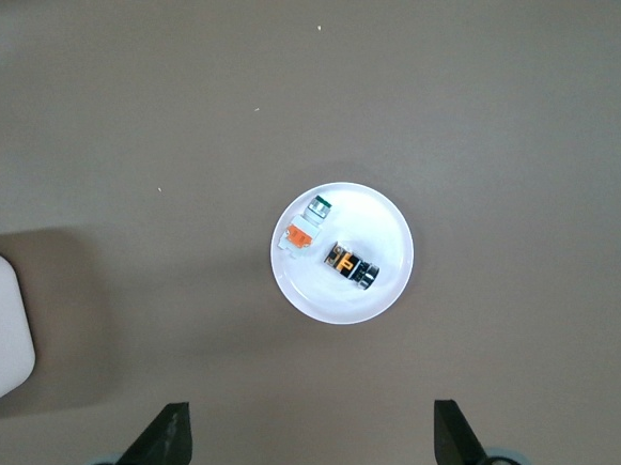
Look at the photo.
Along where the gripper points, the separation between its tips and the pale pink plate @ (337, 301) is fifteen inches.
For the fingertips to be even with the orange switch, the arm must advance fourteen inches.
